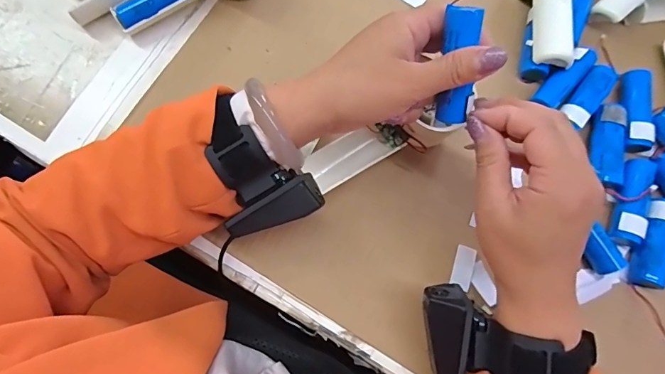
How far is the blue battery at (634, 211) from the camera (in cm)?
34.1
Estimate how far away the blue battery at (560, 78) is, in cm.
36.6
